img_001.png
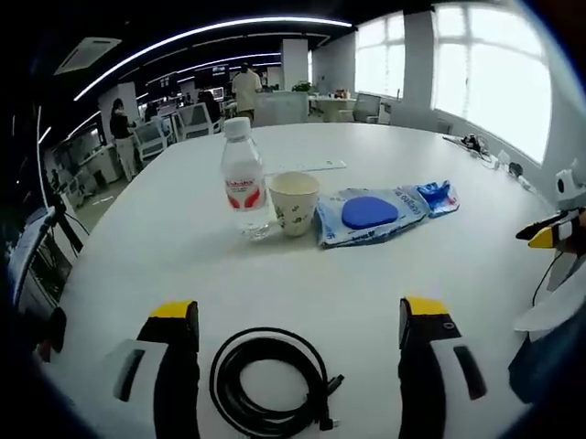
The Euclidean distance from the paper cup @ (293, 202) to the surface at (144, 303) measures 26 centimeters.
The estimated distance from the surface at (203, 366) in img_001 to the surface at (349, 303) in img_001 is 18 centimeters.
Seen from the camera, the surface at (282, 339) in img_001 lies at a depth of 17 centimeters.
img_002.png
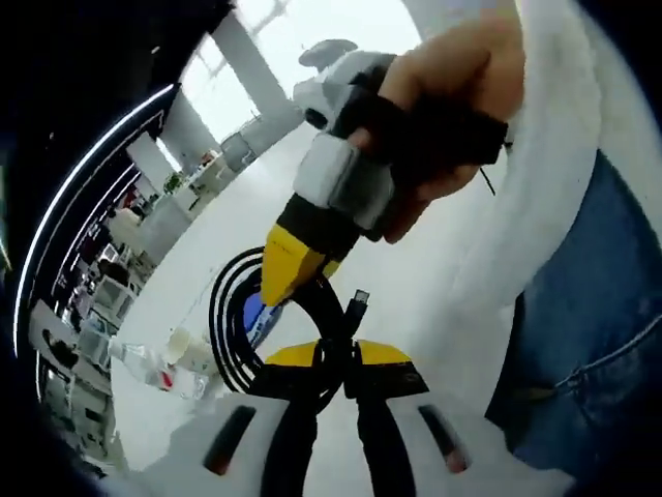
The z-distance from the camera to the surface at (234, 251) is 50 centimeters.
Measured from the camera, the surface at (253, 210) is 62 centimeters away.
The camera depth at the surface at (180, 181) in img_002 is 283 centimeters.
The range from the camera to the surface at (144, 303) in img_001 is 19 centimeters.
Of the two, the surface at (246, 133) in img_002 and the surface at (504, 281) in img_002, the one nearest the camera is the surface at (504, 281) in img_002.
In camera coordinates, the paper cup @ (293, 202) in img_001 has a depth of 25 centimeters.
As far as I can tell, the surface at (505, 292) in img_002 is 19 centimeters from the camera.
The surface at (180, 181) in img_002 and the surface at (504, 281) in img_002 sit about 401 centimeters from each other.
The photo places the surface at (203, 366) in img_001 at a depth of 14 centimeters.
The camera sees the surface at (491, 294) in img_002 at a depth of 20 centimeters.
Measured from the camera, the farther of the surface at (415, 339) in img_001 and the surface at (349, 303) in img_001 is the surface at (349, 303) in img_001.
